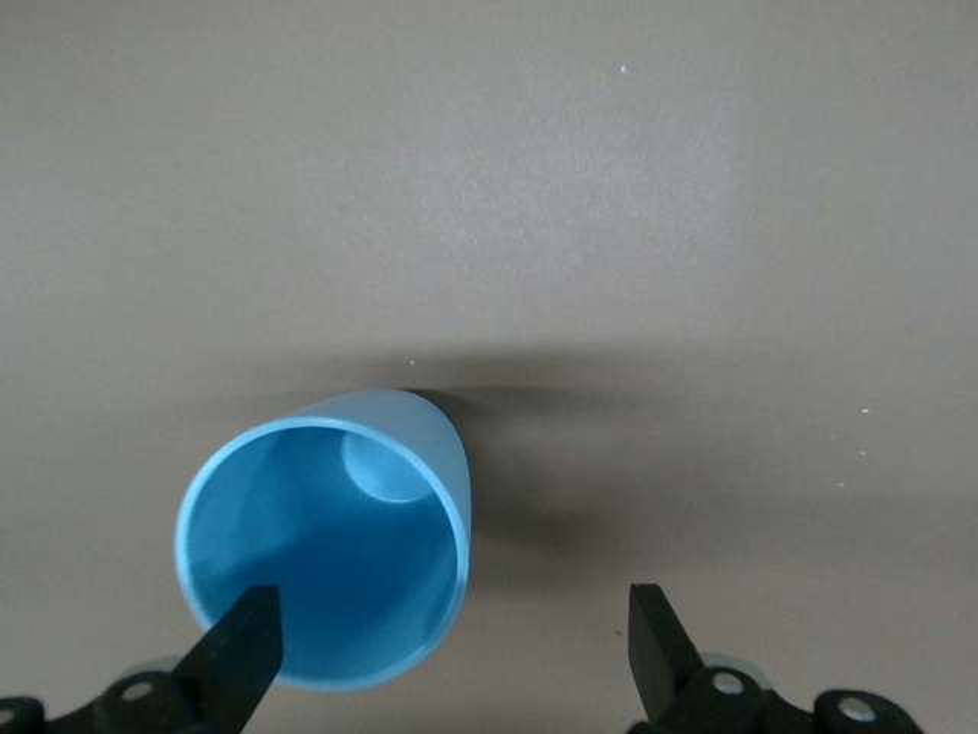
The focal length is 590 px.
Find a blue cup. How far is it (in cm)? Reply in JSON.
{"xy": [333, 503], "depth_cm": 24.9}
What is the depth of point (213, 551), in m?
0.173
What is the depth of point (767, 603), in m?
0.271
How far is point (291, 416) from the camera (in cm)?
17.3
